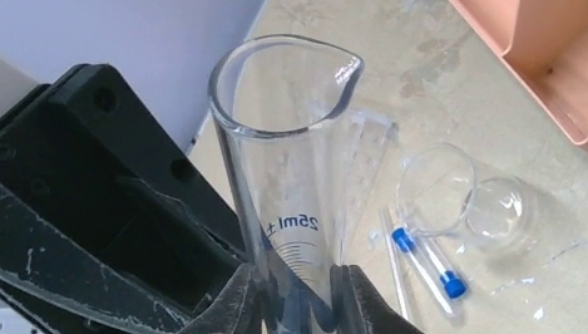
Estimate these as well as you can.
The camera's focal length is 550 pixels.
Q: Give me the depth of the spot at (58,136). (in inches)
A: ~6.9 in.
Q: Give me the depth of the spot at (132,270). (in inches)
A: ~7.6 in.
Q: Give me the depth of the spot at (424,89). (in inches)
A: ~17.5 in.
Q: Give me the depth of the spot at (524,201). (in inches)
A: ~13.9 in.
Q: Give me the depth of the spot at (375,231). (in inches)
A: ~17.6 in.
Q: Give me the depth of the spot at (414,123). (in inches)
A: ~17.5 in.
